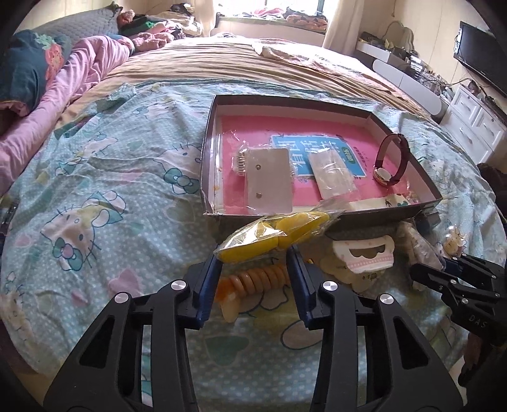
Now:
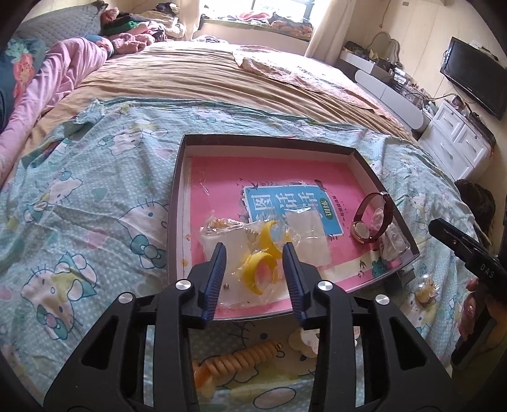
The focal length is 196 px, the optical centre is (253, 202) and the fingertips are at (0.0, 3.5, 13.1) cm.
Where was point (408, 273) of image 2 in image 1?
[434, 215]
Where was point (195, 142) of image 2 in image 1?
[226, 102]
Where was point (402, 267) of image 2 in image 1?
[427, 208]
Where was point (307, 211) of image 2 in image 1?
[329, 150]
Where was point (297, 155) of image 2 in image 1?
[319, 116]
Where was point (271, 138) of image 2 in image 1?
[294, 98]
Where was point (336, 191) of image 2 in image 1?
[357, 144]
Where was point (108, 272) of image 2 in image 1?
[138, 198]
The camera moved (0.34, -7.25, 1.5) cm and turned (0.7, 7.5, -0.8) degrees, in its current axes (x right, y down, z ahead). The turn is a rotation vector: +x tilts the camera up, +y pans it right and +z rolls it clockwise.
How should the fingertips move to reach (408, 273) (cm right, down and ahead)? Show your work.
In image 1: (434, 215)
Lens distortion: too large to triangulate
Depth ≈ 18.7 cm
Right of the camera ≈ 20.9 cm
Down from the camera ≈ 9.5 cm
From the fingertips = (right, down, depth) - fingertips = (20.9, 9.5, 18.7) - (0.0, 3.5, 13.1) = (20.9, 6.0, 5.6) cm
If I closed now, would that point be between the fingertips? no
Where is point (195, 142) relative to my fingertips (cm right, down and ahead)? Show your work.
In image 1: (226, 102)
Lens distortion: too large to triangulate
Depth ≈ 25.7 cm
Right of the camera ≈ -8.0 cm
Down from the camera ≈ -8.4 cm
From the fingertips = (right, down, depth) - fingertips = (-8.0, -8.4, 25.7) - (0.0, 3.5, 13.1) = (-8.0, -11.9, 12.6) cm
If I closed now, would that point be between the fingertips? no
